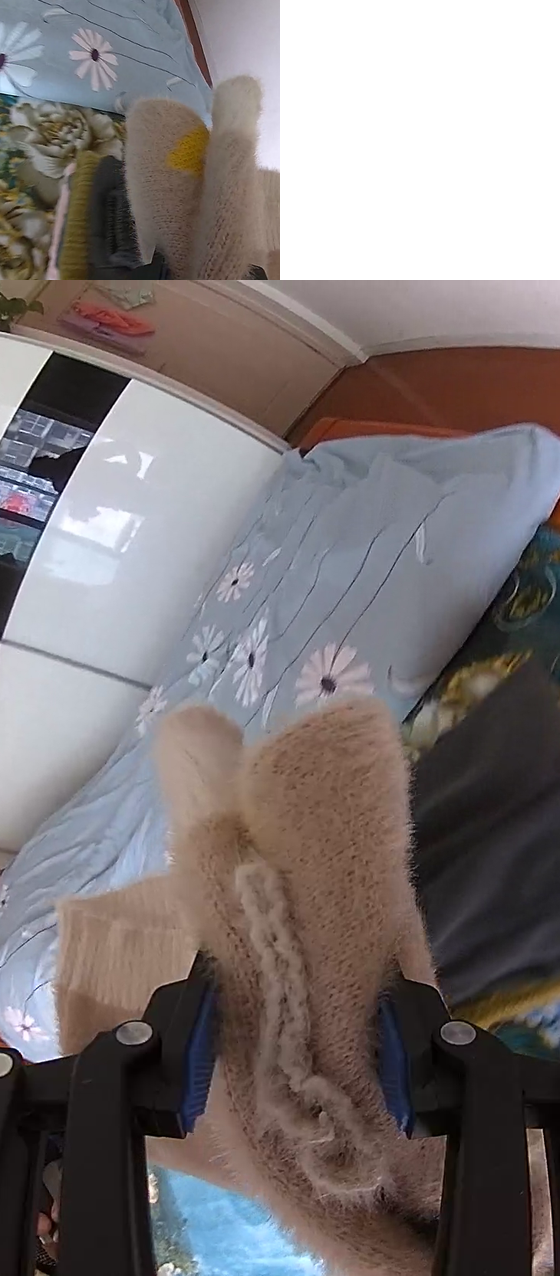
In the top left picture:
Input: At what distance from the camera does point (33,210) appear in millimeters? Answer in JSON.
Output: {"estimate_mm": 431}
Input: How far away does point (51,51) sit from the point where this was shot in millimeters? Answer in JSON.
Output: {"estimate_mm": 513}
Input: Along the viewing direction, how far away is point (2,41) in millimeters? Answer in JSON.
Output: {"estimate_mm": 443}
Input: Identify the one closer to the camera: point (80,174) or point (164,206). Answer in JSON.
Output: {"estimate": "point (164,206)"}
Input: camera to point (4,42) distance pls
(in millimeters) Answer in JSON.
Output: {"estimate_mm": 445}
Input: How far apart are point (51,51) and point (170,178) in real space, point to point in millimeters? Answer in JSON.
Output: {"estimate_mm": 493}
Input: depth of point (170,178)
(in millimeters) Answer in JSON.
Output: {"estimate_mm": 121}
